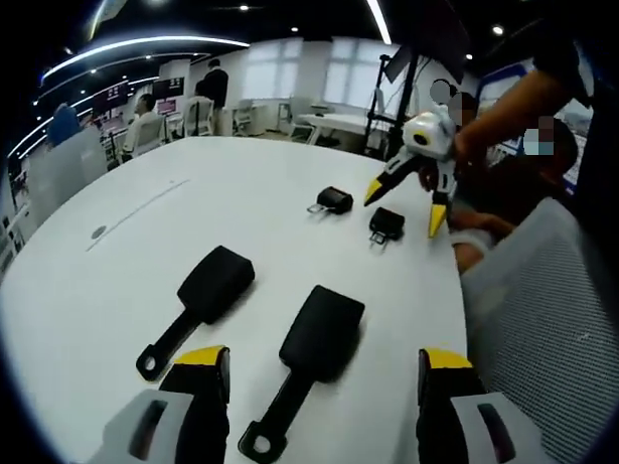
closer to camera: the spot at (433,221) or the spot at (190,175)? the spot at (433,221)
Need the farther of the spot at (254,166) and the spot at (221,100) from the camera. the spot at (221,100)
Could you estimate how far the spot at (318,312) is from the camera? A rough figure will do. 6in
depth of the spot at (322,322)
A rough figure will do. 6in
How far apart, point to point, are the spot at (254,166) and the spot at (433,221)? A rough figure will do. 16in
